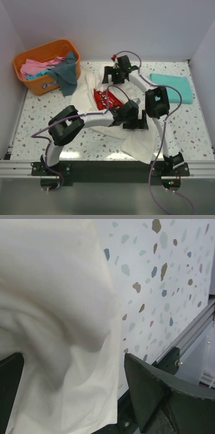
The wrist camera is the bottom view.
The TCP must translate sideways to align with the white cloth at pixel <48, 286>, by 0.02 meters to the left.
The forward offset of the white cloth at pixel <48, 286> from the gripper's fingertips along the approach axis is 0.04 meters.
